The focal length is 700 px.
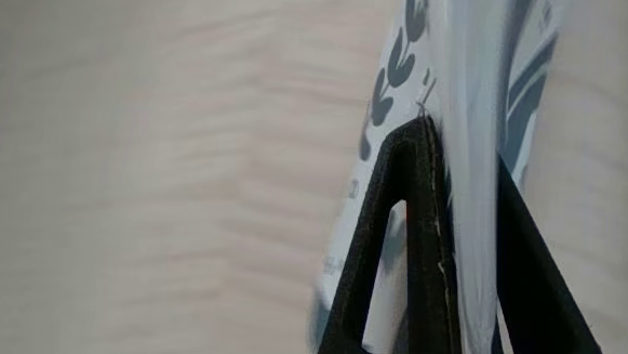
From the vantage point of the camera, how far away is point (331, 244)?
0.747 ft

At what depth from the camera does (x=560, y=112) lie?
8.38 inches

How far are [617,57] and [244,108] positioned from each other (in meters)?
0.130

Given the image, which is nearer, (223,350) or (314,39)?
(223,350)

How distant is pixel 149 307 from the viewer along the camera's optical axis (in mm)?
247

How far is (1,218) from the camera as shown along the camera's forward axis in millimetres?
290

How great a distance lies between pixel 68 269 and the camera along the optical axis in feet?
0.876

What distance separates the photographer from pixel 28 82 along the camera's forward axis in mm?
310

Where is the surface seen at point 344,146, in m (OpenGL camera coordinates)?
(0.011, 0.010, -0.238)

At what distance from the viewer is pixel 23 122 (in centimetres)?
30.4

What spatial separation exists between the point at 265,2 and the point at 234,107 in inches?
1.74

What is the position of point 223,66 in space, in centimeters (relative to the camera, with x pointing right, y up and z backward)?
(-3.3, 4.2, -27.1)

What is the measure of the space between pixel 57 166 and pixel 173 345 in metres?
0.094

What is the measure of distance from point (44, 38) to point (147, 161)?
8.9 cm

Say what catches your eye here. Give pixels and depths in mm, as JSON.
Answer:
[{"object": "shelf", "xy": [114, 145], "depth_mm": 279}]

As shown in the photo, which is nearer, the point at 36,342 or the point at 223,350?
the point at 223,350

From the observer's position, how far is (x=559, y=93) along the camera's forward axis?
21.5cm
